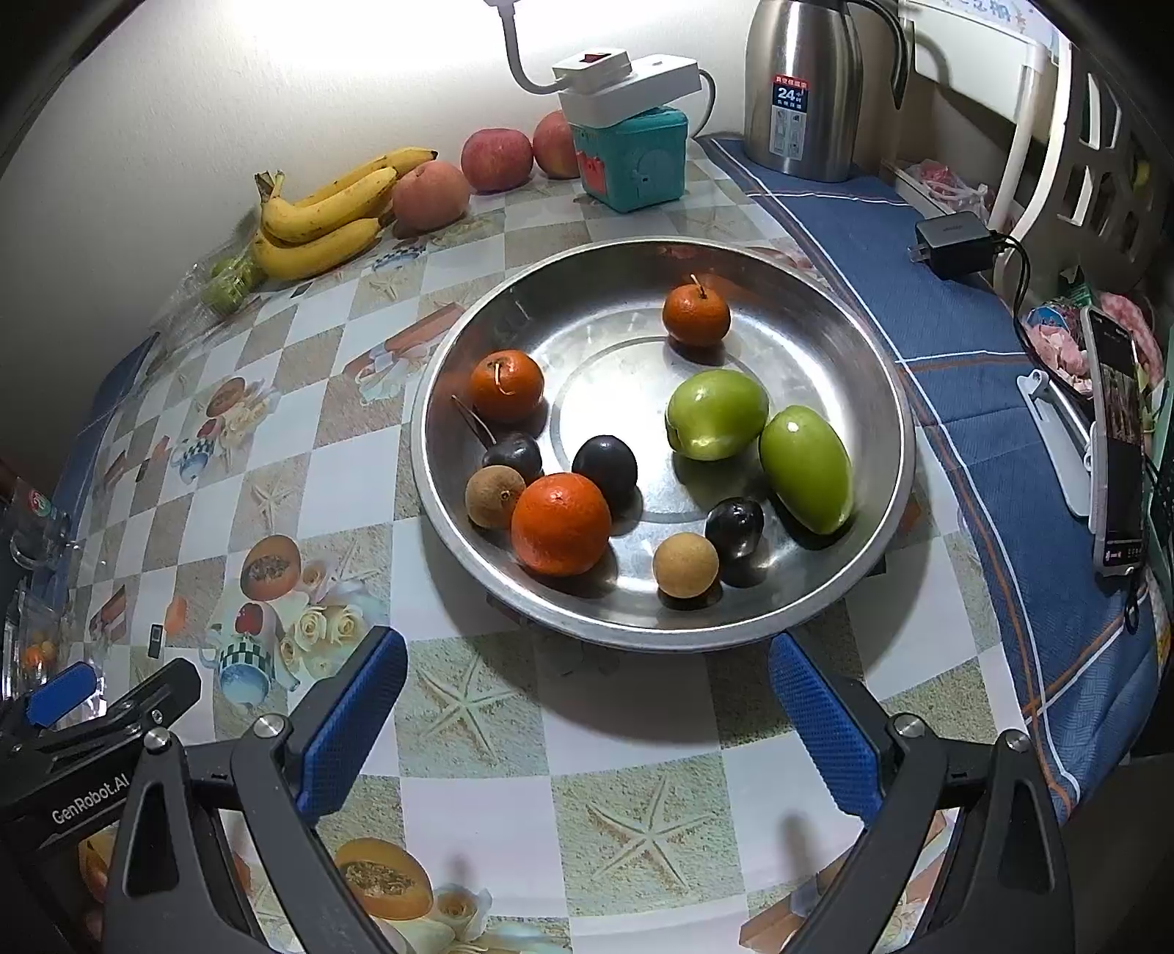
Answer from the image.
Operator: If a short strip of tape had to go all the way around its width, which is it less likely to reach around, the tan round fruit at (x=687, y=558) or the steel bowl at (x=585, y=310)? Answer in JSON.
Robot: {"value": "the steel bowl"}
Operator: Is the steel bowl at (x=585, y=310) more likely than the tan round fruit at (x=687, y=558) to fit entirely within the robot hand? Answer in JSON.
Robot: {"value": "no"}
